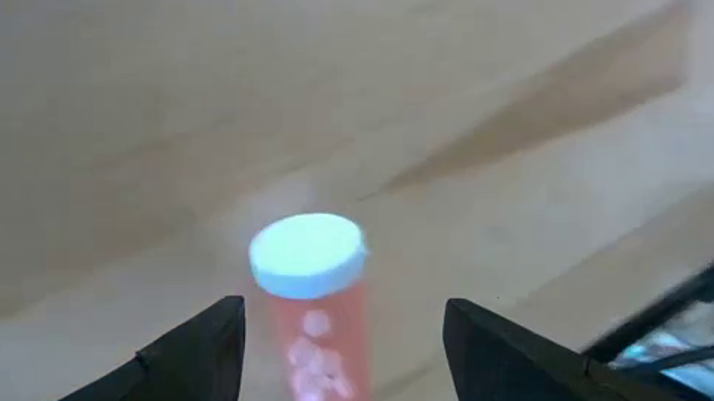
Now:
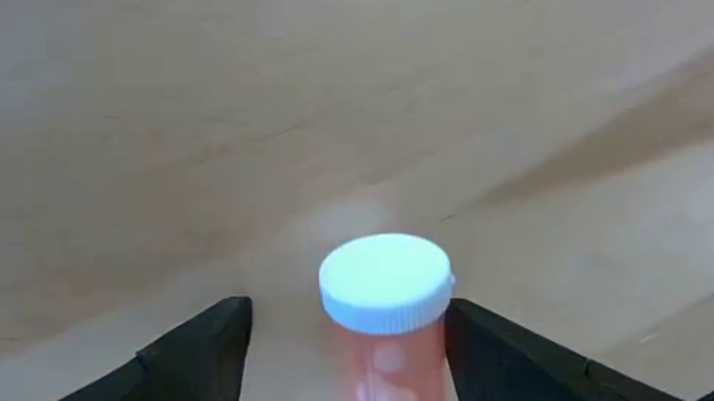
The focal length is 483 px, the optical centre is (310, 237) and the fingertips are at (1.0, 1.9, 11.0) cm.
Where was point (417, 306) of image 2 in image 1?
[335, 272]
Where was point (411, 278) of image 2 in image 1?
[332, 251]
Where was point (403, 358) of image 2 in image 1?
[328, 322]
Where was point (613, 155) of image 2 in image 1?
[502, 142]
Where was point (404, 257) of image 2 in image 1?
[325, 234]
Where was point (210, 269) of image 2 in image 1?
[155, 251]
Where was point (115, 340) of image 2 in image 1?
[69, 319]
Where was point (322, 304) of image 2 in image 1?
[254, 276]
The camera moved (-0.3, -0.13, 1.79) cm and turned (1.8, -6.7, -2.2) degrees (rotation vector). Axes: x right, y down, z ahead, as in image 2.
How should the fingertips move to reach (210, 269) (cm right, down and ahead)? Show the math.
Match in image 1: (155, 251)
Lens distortion: small
Without the rotation = (155, 251) rotated by (-1.8, 6.7, 2.2) degrees = (214, 261)
Parallax in y = 261 - 269 = -8 px, too small to triangulate
Depth by eye ≈ 11.1 cm
Right of the camera = (x - centre x) * depth / focal length = (210 - 310) * 11.1 / 483 = -2.3 cm
Down from the camera = (y - centre y) * depth / focal length = (269 - 237) * 11.1 / 483 = 0.7 cm
Offset = (right, down, depth) - fingertips = (-2.3, 0.7, 11.1) - (1.0, 1.9, 11.0) = (-3.3, -1.2, 0.1) cm
Between the fingers? maybe
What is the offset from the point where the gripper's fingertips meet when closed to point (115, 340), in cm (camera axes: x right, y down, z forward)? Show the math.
Match in image 1: (69, 319)
Lens distortion: small
Without the rotation = (69, 319) rotated by (-1.8, 6.7, 2.2) degrees = (132, 322)
Parallax in y = 322 - 340 = -18 px
Pixels from centre = 322 - 237 = 85 px
Depth = (focal length * move down - pixels from centre * move ahead) / parallax = (483 * (-0.13) - 85 * 1.79) / (-18) = (-62.79 - 152.15) / (-18) = -214.94 / (-18) = 11.9 cm
Right of the camera = (x - centre x) * depth / focal length = (115 - 310) * 11.9 / 483 = -4.8 cm
Down from the camera = (y - centre y) * depth / focal length = (340 - 237) * 11.9 / 483 = 2.5 cm
Offset = (right, down, depth) - fingertips = (-4.8, 2.5, 11.9) - (1.0, 1.9, 11.0) = (-5.8, 0.6, 0.9) cm
Between the fingers? no
